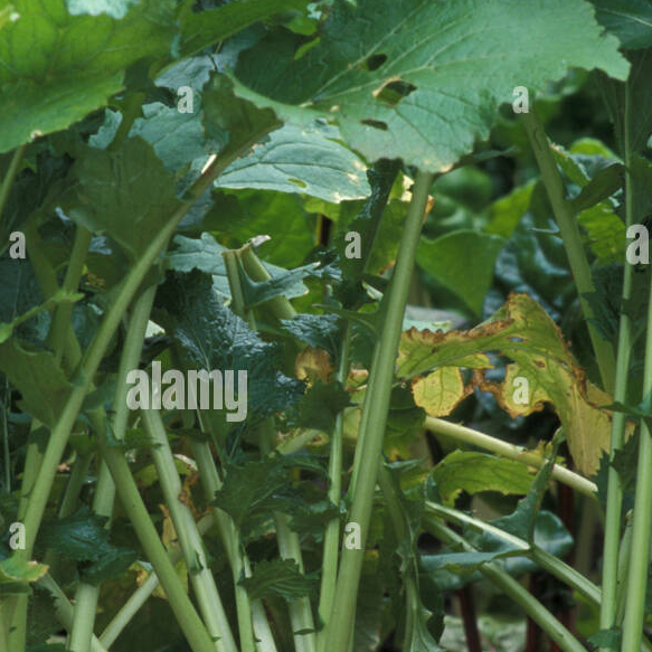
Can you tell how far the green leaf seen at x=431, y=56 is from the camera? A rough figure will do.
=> ~0.72 m
